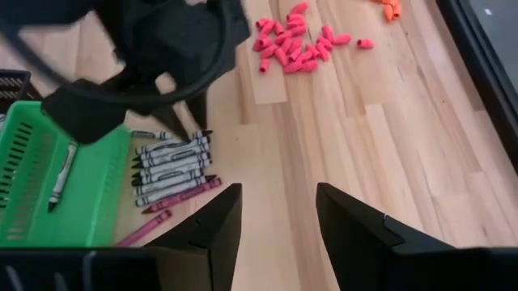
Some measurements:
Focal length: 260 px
### If the photo were cut vertically halfway between the grey-white crayon at 142,201 and the grey crayon at 54,198, would the grey-white crayon at 142,201 be on the left or right piece?
Right

### Between the grey crayon at 54,198 and the grey-white crayon at 142,201, which has the smaller pixel column number, counting from the image's left edge: the grey-white crayon at 142,201 or the grey crayon at 54,198?
The grey crayon

### Suppose you stand behind the camera facing the same way. Which shoulder, right or left, is the black basket at 17,88 closer to?
Left

